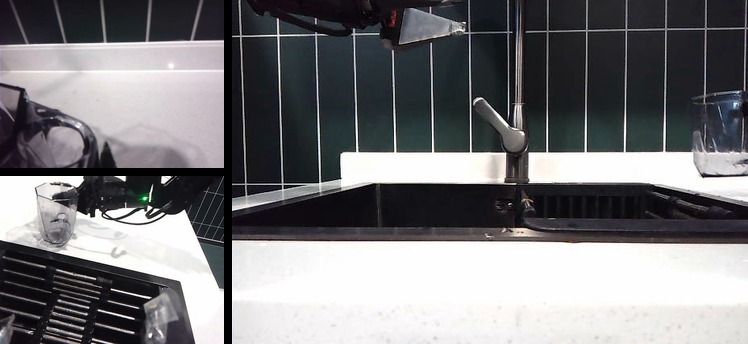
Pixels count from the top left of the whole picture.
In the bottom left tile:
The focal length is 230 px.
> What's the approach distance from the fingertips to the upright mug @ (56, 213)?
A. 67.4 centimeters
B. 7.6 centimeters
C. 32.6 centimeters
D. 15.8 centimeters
C. 32.6 centimeters
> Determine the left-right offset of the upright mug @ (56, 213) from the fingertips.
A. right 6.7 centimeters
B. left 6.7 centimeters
B. left 6.7 centimeters
